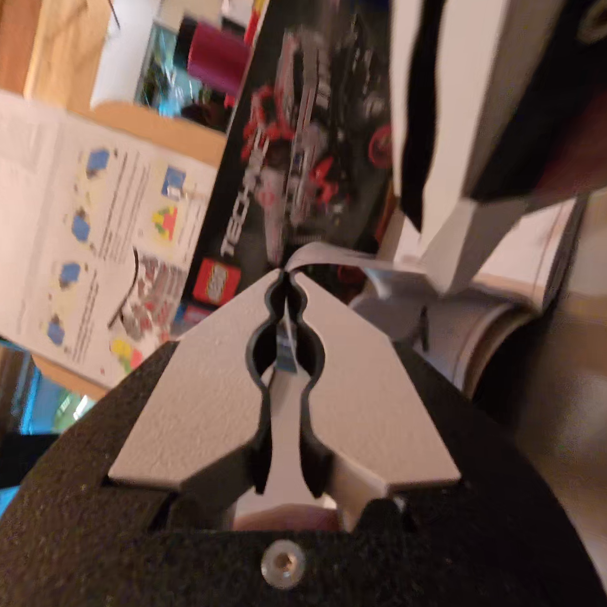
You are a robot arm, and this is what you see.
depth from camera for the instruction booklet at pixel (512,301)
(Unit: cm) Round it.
Seen from the camera, the instruction booklet at pixel (512,301) lies at a depth of 16 cm.
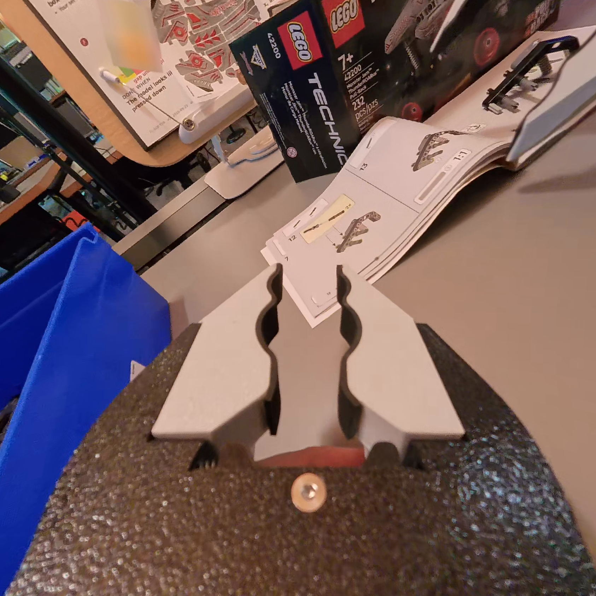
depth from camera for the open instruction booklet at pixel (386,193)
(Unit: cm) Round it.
Seen from the camera, the open instruction booklet at pixel (386,193) lies at a depth of 23 cm.
